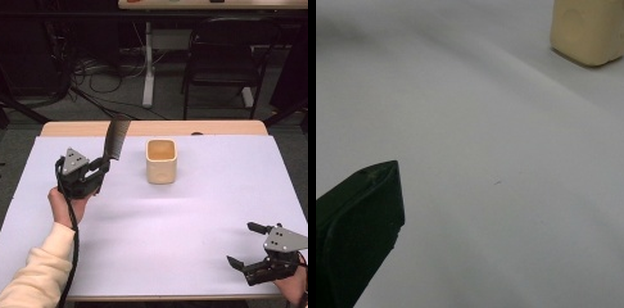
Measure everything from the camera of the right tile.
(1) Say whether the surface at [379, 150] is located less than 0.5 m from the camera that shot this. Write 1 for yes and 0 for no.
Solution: 1
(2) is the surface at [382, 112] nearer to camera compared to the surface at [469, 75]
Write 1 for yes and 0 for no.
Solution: 1
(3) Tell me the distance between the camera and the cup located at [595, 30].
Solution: 0.274 m.
